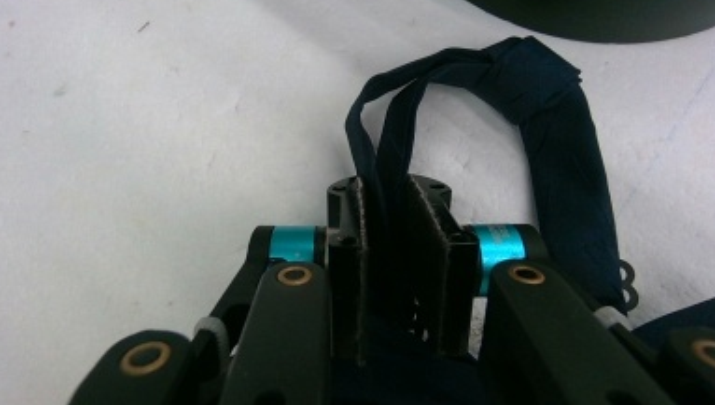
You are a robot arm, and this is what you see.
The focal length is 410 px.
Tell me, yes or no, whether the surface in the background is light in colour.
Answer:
Yes, it's whitish.
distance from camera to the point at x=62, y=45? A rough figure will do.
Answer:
124 mm
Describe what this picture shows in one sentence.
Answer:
A black robotic gripper with bright blue-teal cylindrical parts holds a loop of dark navy fabric over a whitish surface.
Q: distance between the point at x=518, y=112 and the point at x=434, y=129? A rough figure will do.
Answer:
23 mm
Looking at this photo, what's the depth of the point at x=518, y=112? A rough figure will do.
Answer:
114 mm
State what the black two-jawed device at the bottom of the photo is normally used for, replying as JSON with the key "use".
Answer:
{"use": "grasping and holding objects"}
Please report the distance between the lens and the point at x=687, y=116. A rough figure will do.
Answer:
120 mm
